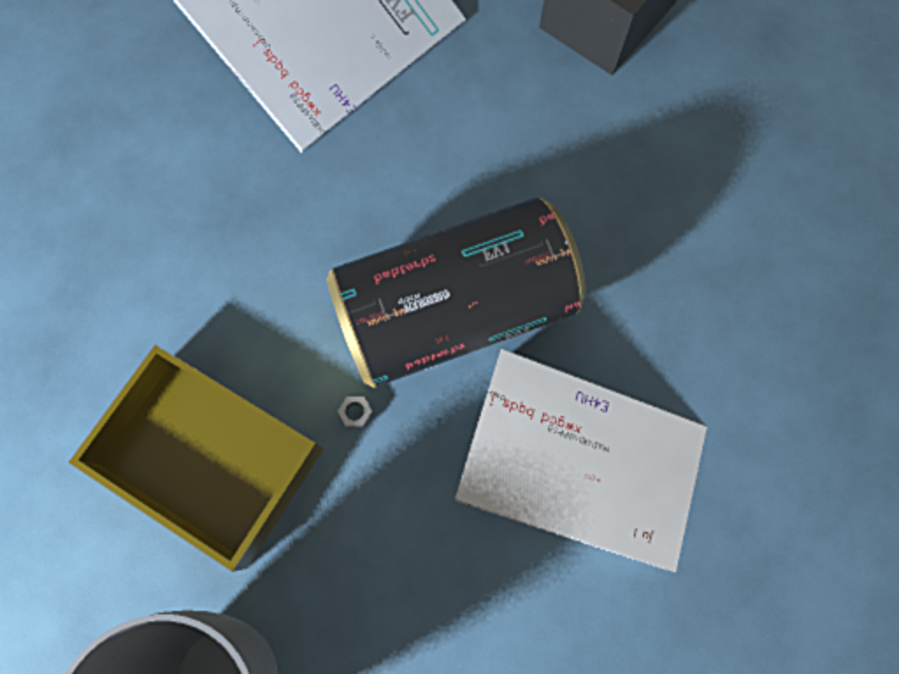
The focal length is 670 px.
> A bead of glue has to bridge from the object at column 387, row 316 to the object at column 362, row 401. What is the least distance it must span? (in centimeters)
About 1.0 centimeters.
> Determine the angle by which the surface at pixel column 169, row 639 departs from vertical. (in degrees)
About 13 deg.
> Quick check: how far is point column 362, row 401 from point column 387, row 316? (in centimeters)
About 6.6 centimeters.
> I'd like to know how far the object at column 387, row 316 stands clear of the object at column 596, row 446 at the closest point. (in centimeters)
About 0.4 centimeters.
